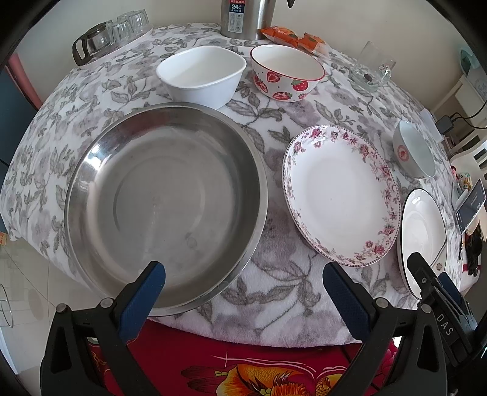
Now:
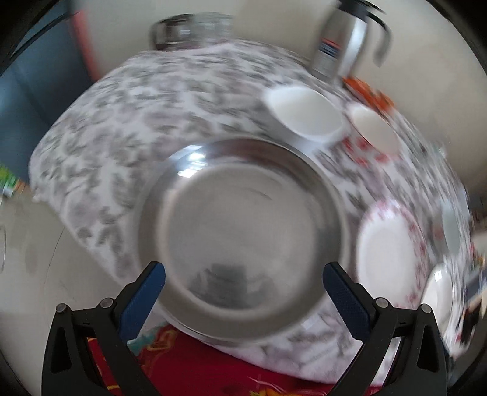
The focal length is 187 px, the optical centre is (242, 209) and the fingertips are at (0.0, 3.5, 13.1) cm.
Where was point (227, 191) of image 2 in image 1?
[137, 165]
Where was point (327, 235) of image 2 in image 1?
[242, 175]
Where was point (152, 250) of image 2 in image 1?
[87, 240]
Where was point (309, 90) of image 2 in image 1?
[208, 47]
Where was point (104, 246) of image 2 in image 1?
[58, 251]
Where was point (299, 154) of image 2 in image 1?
[190, 105]
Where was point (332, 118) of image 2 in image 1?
[233, 63]
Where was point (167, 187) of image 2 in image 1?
[87, 181]
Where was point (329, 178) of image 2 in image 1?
[231, 117]
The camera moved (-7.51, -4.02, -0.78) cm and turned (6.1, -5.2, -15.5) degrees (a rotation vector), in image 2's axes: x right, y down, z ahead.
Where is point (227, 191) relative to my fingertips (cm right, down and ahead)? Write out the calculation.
Same point in image 1: (137, 165)
Lens distortion: too large to triangulate
Depth: about 22.7 cm
Right of the camera = (x - centre x) * depth / focal length = (227 - 242) * 22.7 / 187 = -1.8 cm
Down from the camera = (y - centre y) * depth / focal length = (191 - 209) * 22.7 / 187 = -2.2 cm
Offset = (right, down, depth) - fingertips = (-1.8, -2.2, 22.7) - (0.0, 3.5, 13.1) = (-1.8, -5.7, 9.6) cm
Between the fingers? no
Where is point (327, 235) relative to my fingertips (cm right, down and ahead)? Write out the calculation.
Same point in image 1: (242, 175)
Lens distortion: too large to triangulate
Depth: about 20.0 cm
Right of the camera: about 9.9 cm
Down from the camera: about 3.0 cm
Offset = (right, down, depth) - fingertips = (9.9, 3.0, 20.0) - (0.0, 3.5, 13.1) = (9.9, -0.5, 6.9) cm
Between the fingers? no
